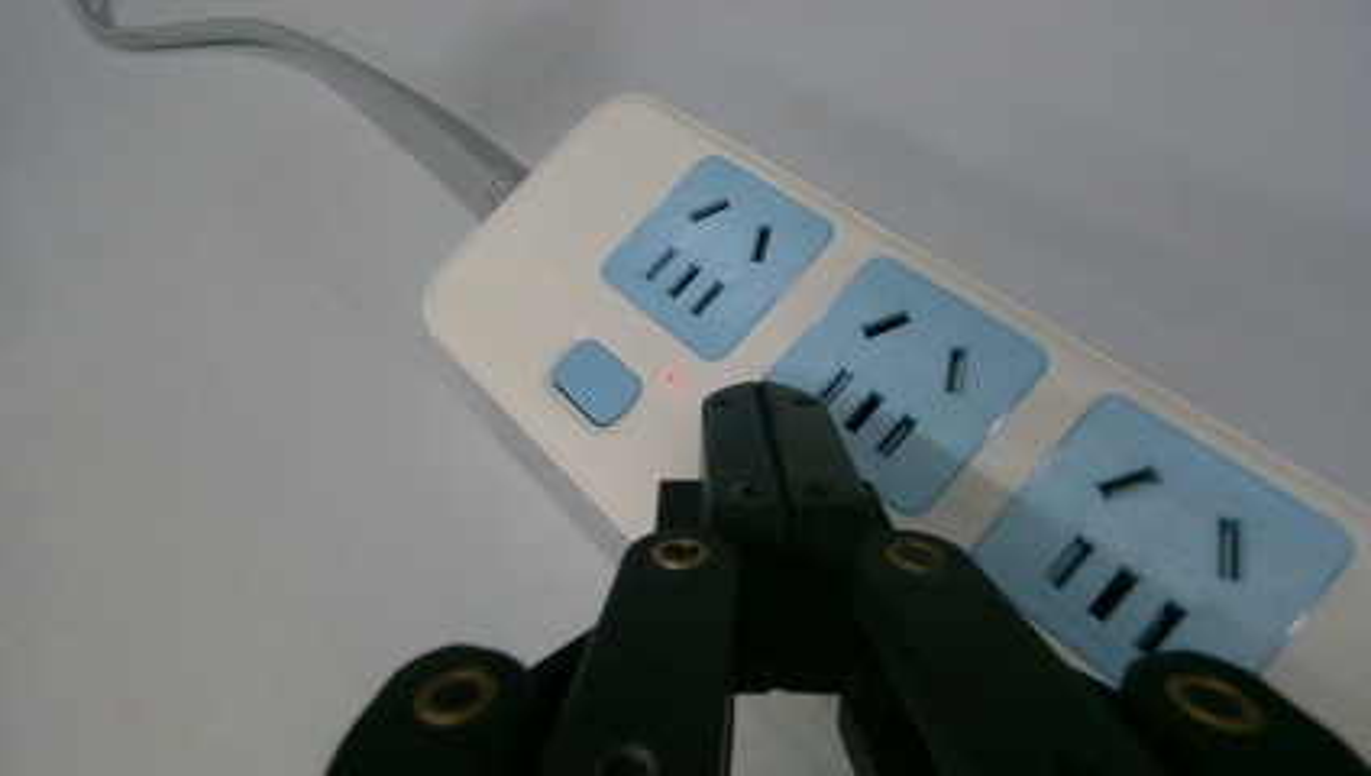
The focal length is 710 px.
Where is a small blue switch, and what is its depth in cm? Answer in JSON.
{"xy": [593, 379], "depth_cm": 12.9}
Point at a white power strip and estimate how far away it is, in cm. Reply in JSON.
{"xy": [667, 276], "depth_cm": 13.3}
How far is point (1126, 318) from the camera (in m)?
0.134
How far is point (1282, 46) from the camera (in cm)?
14.4
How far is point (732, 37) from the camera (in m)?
0.191
